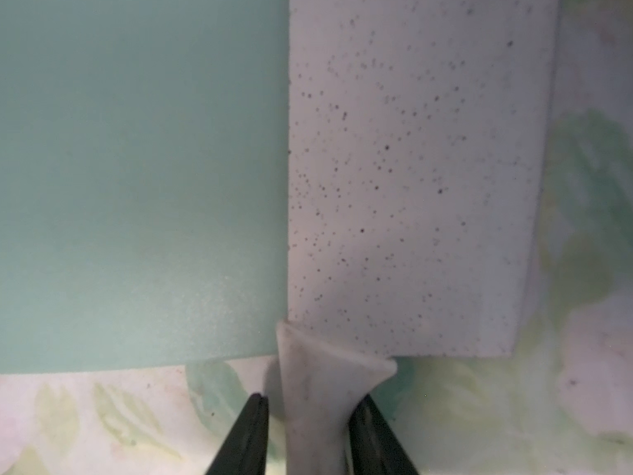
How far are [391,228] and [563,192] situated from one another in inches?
1.92

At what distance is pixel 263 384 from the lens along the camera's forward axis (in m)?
0.097

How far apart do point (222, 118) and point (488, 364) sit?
110 mm

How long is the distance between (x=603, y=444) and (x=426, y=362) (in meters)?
0.062

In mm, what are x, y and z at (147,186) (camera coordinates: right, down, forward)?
(-54, -15, 86)

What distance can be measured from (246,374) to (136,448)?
0.059 metres

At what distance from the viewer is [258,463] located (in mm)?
81

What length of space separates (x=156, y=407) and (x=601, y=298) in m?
0.153

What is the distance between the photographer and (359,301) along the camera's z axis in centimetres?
8.6

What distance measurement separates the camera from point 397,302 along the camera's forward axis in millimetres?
86

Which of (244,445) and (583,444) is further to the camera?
(583,444)

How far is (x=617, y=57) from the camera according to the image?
0.077 m

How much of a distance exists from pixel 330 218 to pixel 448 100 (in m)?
0.045

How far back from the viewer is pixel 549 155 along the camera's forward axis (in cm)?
8.2

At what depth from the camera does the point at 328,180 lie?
0.083 m

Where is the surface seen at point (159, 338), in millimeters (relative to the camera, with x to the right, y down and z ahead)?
(-56, 33, 95)

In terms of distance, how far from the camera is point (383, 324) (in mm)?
87

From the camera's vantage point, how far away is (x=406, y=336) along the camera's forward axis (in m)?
0.088

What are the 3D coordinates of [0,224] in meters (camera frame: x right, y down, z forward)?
(-0.109, -0.004, 0.089)
